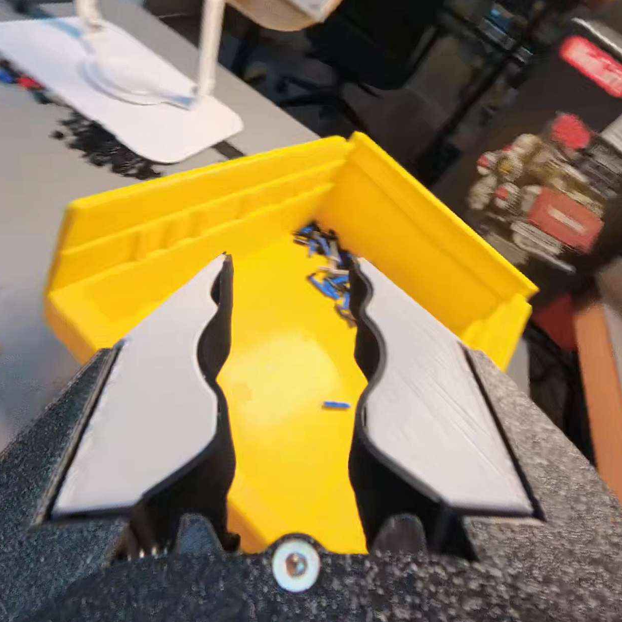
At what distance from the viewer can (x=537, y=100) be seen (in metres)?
0.40

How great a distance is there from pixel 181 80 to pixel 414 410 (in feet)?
1.70

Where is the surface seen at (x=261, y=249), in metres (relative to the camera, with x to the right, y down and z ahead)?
(-0.046, -0.058, 0.369)

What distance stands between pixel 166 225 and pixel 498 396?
0.673ft

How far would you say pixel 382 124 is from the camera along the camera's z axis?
8.894ft

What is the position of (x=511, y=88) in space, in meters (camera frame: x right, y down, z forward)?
(0.872, -0.981, 1.797)

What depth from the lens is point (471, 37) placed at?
3681mm

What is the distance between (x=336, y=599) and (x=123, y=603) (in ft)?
0.08

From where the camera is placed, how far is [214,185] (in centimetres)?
24.9

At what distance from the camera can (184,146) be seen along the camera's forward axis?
406 millimetres

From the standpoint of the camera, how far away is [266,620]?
0.155 feet

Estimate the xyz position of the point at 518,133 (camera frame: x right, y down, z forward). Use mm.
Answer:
(212, -184, 423)

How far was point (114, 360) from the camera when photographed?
3.48 inches

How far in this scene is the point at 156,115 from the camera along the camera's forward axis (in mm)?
414

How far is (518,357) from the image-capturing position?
470mm
